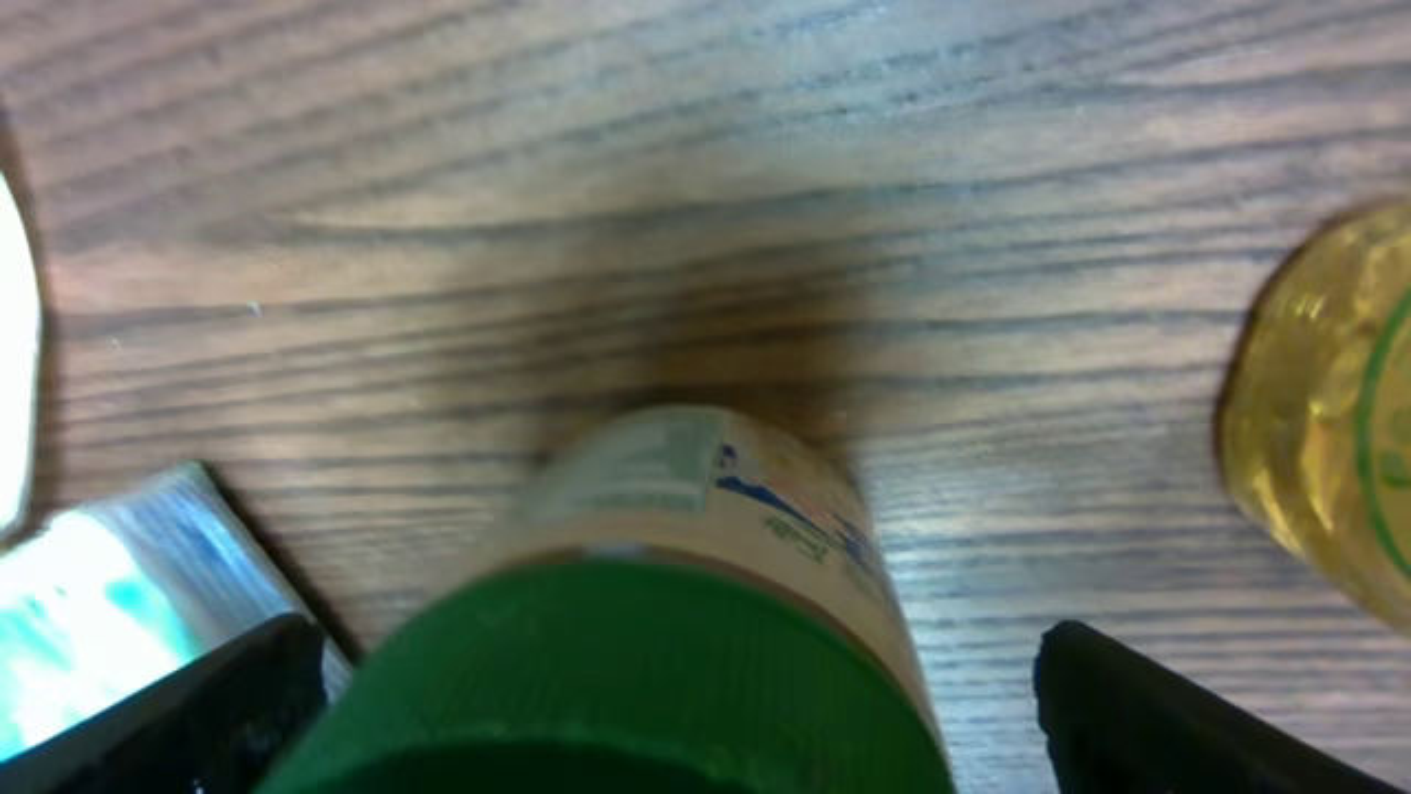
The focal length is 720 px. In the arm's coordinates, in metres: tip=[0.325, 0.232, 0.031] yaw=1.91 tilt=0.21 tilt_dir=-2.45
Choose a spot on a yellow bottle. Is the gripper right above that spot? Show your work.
Yellow bottle: at (1315, 417)
Going straight down, the gripper lands at: (714, 536)
Gap right in the picture ≈ 0.085 m
Gap up in the picture ≈ 0.030 m
Picture right, in the arm's axes = (cos(yaw), sin(yaw)) = (cos(1.91), sin(1.91)) = (-0.333, 0.943)
Picture up, in the arm's axes = (-sin(yaw), cos(yaw)) = (-0.943, -0.333)
Move = gap right × picture right + gap up × picture up = 0.085 × (-0.333, 0.943) + 0.030 × (-0.943, -0.333) = (-0.057, 0.070) m
Target = tip + move = (0.325, 0.232) + (-0.057, 0.070) = (0.268, 0.302) m
Distance to move = √((-0.057)² + 0.070²) = 0.090 m
Lined up (within 0.02 m)? 0.090 ≥ 0.02, so no
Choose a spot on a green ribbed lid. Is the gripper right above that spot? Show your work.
Green ribbed lid: at (600, 673)
Going straight down, the gripper lands at: (714, 536)
Gap right in the picture ≈ -0.005 m
Gap up in the picture ≈ 0.023 m, ignoring height (the point only appears below the landing spot because of the viewpoint)
Picture right, in the arm's axes = (cos(yaw), sin(yaw)) = (cos(1.91), sin(1.91)) = (-0.333, 0.943)
Picture up, in the arm's axes = (-sin(yaw), cos(yaw)) = (-0.943, -0.333)
Move = gap right × picture right + gap up × picture up = -0.005 × (-0.333, 0.943) + 0.023 × (-0.943, -0.333) = (-0.020, -0.012) m
Target = tip + move = (0.325, 0.232) + (-0.020, -0.012) = (0.305, 0.220) m
Distance to move = √((-0.020)² + (-0.012)²) = 0.023 m
Lined up (within 0.02 m)? 0.023 ≥ 0.02, so no
